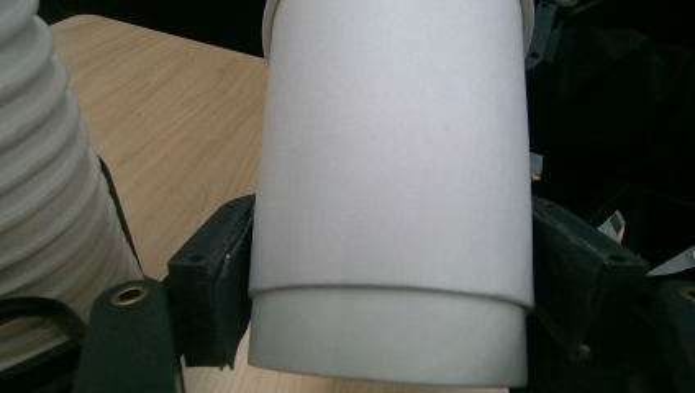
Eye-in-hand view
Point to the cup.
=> (394, 164)
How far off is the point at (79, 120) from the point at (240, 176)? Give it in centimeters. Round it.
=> Roughly 23 cm.
